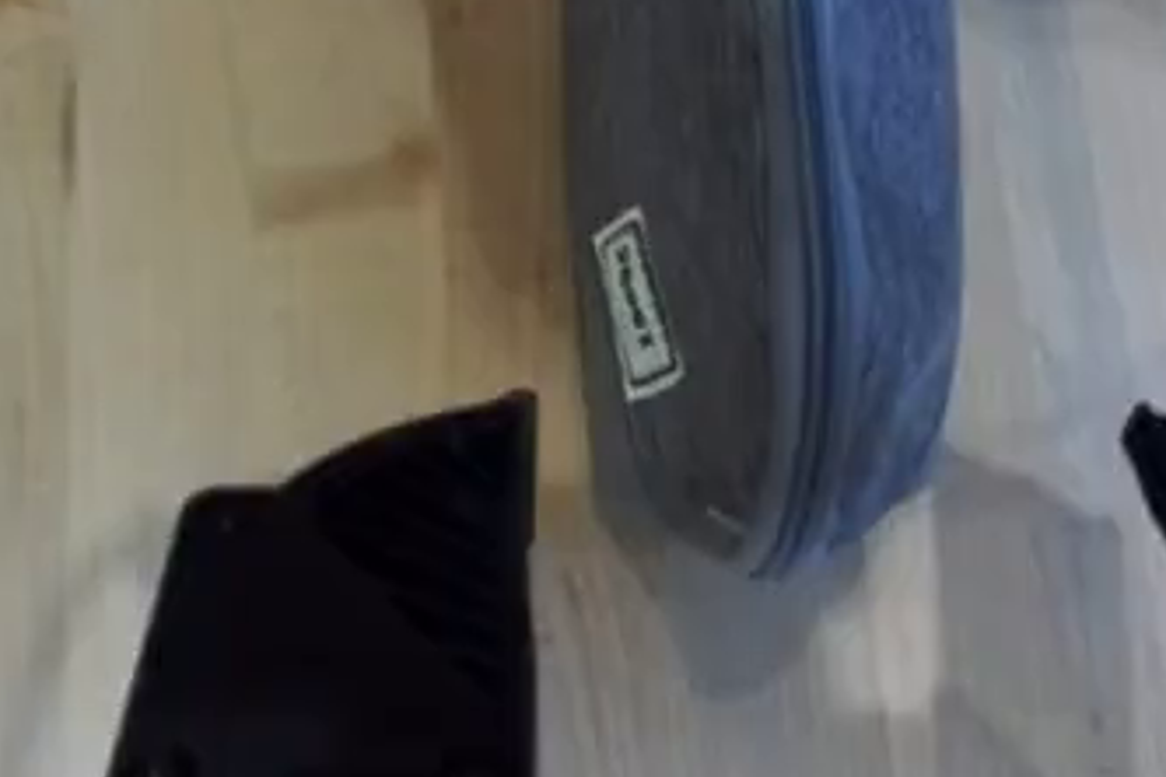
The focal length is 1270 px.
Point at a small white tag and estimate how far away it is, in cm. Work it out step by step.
Location: (618, 246)
Endpoints: (620, 218), (656, 393)
Size in the image = sqrt((656 - 620)**2 + (393 - 218)**2) = 179 px
True size ~ 3.7 cm
Depth = focal length * true size / size in the image = 1270 * 3.7 / 179 = 26.3 cm
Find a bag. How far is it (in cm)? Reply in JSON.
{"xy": [758, 96], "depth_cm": 21.9}
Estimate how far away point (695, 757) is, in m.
0.286
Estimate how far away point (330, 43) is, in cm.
32.3
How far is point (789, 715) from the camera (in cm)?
28.8
